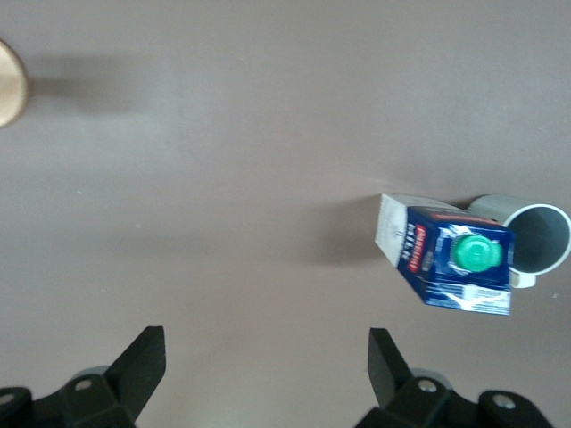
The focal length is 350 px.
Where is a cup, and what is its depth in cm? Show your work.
Location: (537, 240)
Opposite edges: (507, 196), (553, 268)
Apparent size = sqrt((553 - 507)**2 + (268 - 196)**2) = 85 px
Actual size ~ 9.6 cm
Distance = focal length * actual size / apparent size = 350 * 9.6 / 85 = 39.5 cm
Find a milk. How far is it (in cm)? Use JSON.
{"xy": [459, 263], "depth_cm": 28.5}
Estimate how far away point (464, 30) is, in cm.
43.0
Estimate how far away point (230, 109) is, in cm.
46.2
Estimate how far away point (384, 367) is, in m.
0.12
